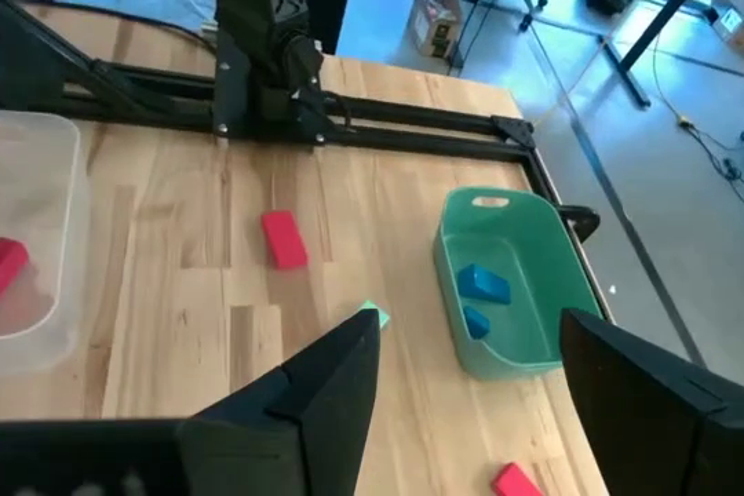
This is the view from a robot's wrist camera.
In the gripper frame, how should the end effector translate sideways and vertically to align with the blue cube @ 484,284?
right 4.6 centimeters / down 15.9 centimeters
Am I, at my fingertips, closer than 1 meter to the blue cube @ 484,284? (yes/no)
yes
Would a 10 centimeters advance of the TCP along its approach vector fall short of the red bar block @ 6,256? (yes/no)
yes
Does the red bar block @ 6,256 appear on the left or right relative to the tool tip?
left
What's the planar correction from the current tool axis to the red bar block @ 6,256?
left 34.3 centimeters / down 7.1 centimeters
